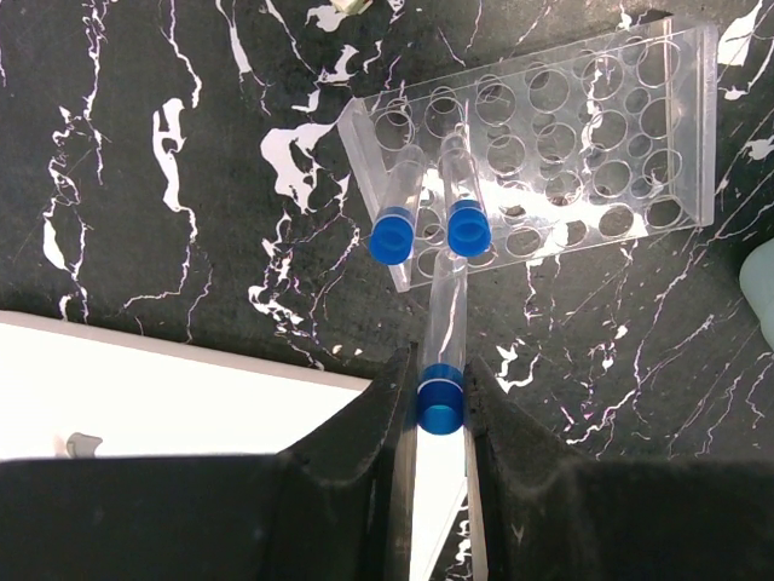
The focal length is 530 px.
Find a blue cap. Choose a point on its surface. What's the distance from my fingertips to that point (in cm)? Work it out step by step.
Where the fingertips would meet: at (440, 358), depth ≈ 14.9 cm
Blue cap: at (467, 220), depth ≈ 15.4 cm
Ahead = object depth - fingertip depth = 15.4 - 14.9 = 0.5 cm
Right of the fingertips ≈ 0.8 cm
Down from the fingertips ≈ -4.0 cm
Distance = sqrt(ahead^2 + right^2 + down^2) = sqrt(0.5^2 + 0.8^2 + (-4.0)^2) = 4.1 cm
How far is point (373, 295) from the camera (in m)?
0.27
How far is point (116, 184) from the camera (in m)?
0.23
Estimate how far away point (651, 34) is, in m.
0.20
